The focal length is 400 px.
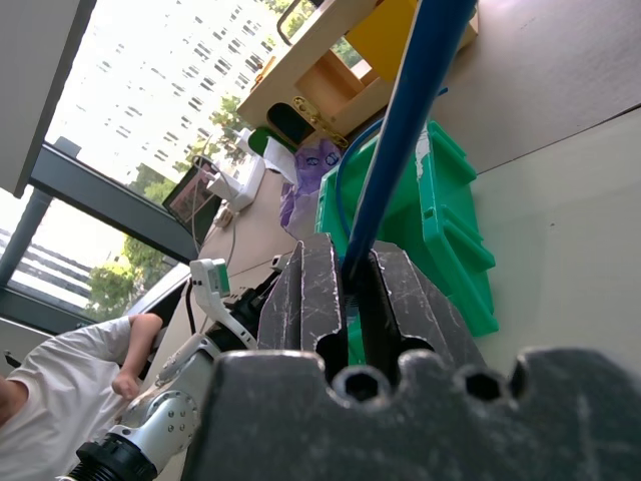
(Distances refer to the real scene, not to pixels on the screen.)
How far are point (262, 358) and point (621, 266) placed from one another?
22.5cm

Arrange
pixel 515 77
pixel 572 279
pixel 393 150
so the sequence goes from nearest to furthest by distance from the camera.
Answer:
1. pixel 393 150
2. pixel 572 279
3. pixel 515 77

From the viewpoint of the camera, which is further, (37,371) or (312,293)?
(37,371)

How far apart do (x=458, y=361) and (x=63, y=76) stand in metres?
1.04

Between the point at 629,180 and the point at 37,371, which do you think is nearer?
the point at 629,180

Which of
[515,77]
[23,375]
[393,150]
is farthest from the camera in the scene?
[23,375]

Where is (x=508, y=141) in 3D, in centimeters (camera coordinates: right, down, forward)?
(15.6, -7.9, 31.6)

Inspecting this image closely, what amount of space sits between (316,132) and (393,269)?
48.1 cm

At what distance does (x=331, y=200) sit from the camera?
352mm

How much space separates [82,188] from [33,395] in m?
0.53

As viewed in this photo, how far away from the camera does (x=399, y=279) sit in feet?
0.26

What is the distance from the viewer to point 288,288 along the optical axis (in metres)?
0.08

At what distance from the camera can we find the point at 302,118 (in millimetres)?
538

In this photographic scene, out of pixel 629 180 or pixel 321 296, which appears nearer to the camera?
pixel 321 296

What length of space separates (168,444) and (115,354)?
719 millimetres

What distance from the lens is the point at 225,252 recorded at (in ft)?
2.52

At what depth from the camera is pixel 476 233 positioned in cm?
25.1

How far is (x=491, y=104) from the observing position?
1.161 feet

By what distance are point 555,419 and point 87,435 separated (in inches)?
42.82

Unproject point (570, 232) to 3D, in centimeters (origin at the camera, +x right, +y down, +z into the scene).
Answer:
(15.6, -0.4, 23.8)

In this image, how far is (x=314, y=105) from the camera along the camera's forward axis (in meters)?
0.53

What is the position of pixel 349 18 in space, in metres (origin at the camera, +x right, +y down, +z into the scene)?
(0.036, -0.234, 0.416)

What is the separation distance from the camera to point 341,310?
6.9 cm
